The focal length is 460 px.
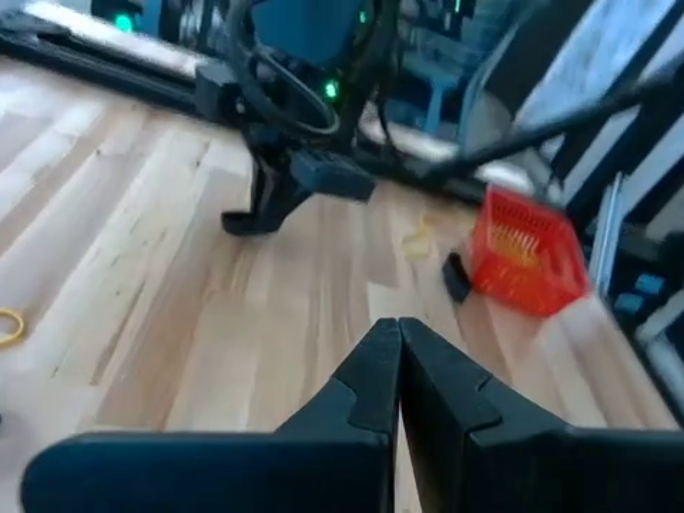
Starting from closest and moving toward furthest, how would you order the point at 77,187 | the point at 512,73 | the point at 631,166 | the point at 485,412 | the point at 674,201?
the point at 485,412
the point at 77,187
the point at 631,166
the point at 674,201
the point at 512,73

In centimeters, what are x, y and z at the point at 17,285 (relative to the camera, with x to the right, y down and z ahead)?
(-20.7, 1.9, 30.0)

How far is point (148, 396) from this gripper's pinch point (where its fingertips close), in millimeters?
220

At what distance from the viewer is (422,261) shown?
482 millimetres

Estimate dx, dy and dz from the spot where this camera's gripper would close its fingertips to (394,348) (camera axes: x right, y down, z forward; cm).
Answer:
(-0.4, -0.3, -2.3)

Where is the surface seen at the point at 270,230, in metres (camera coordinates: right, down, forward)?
(-0.064, -0.023, 0.415)

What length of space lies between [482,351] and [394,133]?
0.39 metres

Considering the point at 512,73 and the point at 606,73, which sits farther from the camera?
the point at 512,73

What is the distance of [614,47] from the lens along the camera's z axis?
2952mm

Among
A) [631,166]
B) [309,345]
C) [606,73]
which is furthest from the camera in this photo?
[606,73]

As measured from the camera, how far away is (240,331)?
0.34m

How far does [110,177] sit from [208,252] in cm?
11.7

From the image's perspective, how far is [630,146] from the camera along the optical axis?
21.99 inches

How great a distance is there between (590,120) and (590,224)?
15.0 cm

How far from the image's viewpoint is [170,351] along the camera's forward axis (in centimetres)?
30.3

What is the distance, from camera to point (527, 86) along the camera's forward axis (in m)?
3.67

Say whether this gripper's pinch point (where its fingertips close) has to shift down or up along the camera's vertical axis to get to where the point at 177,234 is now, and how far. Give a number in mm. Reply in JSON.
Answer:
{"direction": "up", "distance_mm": 38}

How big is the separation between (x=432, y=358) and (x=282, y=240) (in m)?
0.36

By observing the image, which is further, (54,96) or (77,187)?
(54,96)

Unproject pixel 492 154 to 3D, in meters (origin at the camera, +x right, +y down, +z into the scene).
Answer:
(0.188, -0.127, 0.569)

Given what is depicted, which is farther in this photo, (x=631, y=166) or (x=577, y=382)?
(x=631, y=166)

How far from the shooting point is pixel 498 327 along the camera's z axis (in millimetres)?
442

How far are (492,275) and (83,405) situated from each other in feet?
1.18

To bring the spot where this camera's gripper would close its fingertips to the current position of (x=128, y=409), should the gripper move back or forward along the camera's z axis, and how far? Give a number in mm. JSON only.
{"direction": "forward", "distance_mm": 157}

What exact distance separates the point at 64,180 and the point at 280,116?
0.20 meters

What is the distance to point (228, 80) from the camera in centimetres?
31.0

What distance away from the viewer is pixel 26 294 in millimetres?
298
